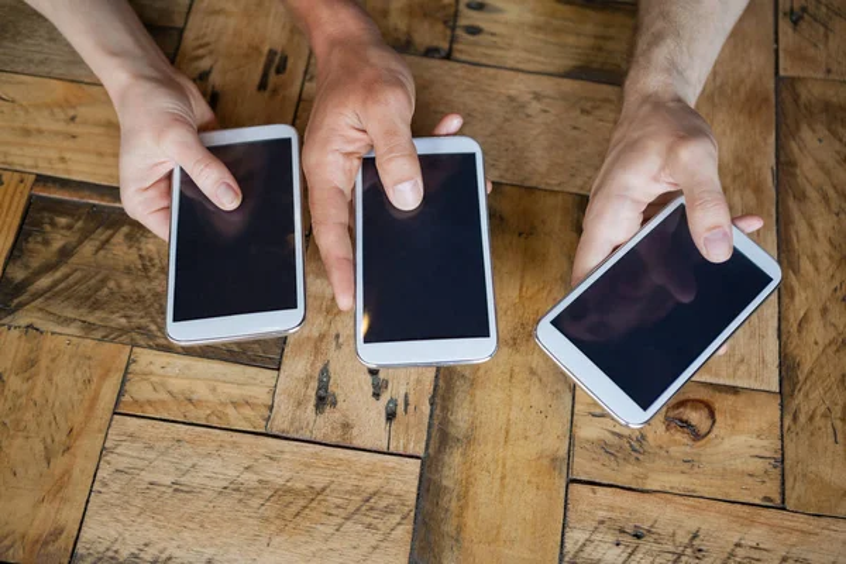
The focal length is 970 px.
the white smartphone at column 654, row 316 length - 13 cm
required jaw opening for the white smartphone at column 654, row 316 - 8 cm
